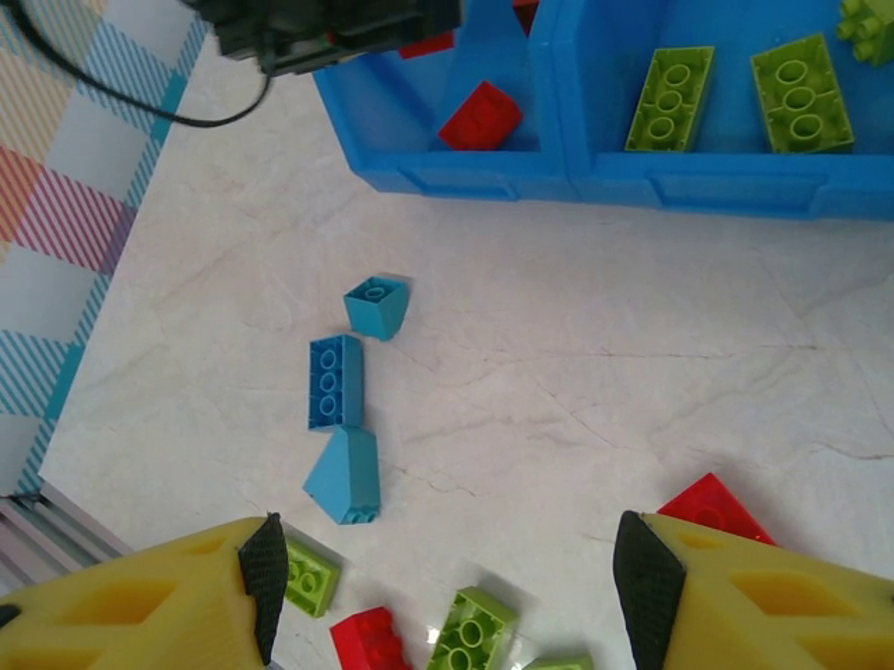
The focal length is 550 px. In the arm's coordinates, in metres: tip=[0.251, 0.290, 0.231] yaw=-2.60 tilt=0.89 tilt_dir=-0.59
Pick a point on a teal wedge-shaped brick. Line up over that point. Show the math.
Teal wedge-shaped brick: pixel (342, 480)
Spot straight below the gripper: (651, 527)
Gap right in the picture ≈ -0.172 m
Gap up in the picture ≈ 0.028 m
Picture right, in the arm's axes = (cos(yaw), sin(yaw)) = (cos(-2.60), sin(-2.60)) = (-0.857, -0.516)
Picture up, in the arm's axes = (-sin(yaw), cos(yaw)) = (0.516, -0.857)
Move = gap right × picture right + gap up × picture up = -0.172 × (-0.857, -0.516) + 0.028 × (0.516, -0.857) = (0.162, 0.065) m
Target = tip + move = (0.251, 0.290) + (0.162, 0.065) = (0.413, 0.355) m
Length of the move = √(0.162² + 0.065²) = 0.175 m
Lined up before the move (within 0.02 m)? 0.175 ≥ 0.02, so no
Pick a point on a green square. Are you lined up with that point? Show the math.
Green square: pixel (314, 575)
Spot straight below the gripper: (651, 527)
Gap right in the picture ≈ -0.209 m
Gap up in the picture ≈ -0.029 m
Picture right, in the arm's axes = (cos(yaw), sin(yaw)) = (cos(-2.60), sin(-2.60)) = (-0.857, -0.516)
Picture up, in the arm's axes = (-sin(yaw), cos(yaw)) = (0.516, -0.857)
Move = gap right × picture right + gap up × picture up = -0.209 × (-0.857, -0.516) + (-0.029) × (0.516, -0.857) = (0.164, 0.133) m
Target = tip + move = (0.251, 0.290) + (0.164, 0.133) = (0.415, 0.423) m
Length of the move = √(0.164² + 0.133²) = 0.211 m
Lined up (within 0.02 m)? 0.211 ≥ 0.02, so no
